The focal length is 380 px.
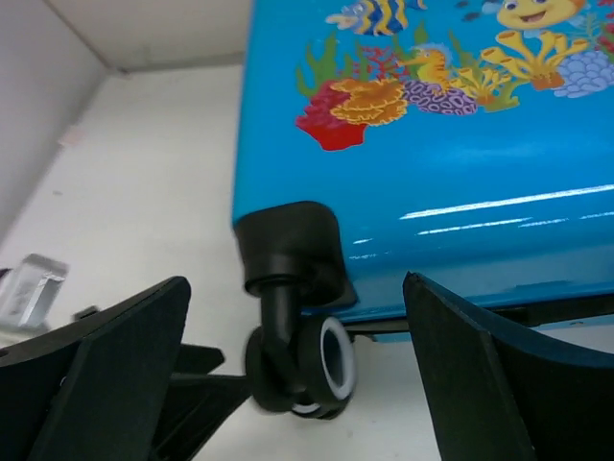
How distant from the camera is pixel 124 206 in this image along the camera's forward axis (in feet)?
1.940

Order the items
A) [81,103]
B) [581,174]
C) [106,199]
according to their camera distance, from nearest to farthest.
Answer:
[581,174] < [106,199] < [81,103]

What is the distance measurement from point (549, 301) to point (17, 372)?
0.905 ft

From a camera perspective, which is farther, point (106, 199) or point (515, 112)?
point (106, 199)

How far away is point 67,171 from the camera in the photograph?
67.2 centimetres

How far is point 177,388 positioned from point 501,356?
221 millimetres

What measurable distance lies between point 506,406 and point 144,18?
2.661ft

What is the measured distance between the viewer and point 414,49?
251mm

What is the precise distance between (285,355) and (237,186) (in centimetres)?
10.6

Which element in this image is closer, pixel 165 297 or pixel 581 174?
pixel 165 297

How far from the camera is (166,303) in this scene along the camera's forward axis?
126 mm

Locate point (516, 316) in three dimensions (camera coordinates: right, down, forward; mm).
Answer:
(141, 56, 255)

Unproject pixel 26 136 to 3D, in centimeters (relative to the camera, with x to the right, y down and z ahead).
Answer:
(-50.9, -17.4, 67.5)

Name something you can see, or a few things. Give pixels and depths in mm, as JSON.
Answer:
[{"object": "blue shell", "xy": [433, 192], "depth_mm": 199}, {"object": "corner caster", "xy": [312, 370], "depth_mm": 204}]

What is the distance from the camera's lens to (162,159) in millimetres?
617

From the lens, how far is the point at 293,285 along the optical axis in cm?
21.4

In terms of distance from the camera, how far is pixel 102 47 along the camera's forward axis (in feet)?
2.519

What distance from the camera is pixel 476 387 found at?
0.086 meters
